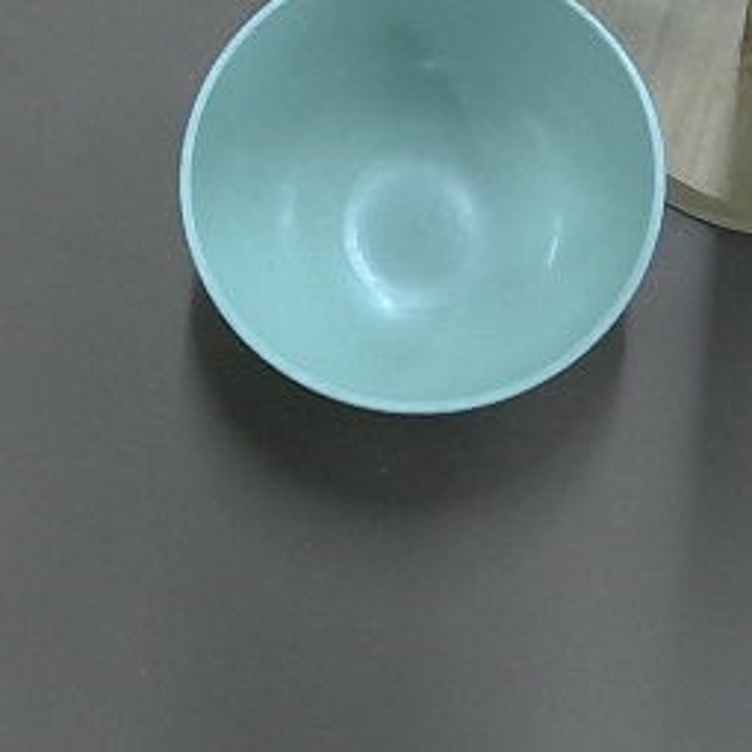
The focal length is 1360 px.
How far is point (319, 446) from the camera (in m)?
0.42
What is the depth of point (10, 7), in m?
0.45
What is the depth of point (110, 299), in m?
0.43
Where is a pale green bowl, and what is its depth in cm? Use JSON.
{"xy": [426, 157], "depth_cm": 42.9}
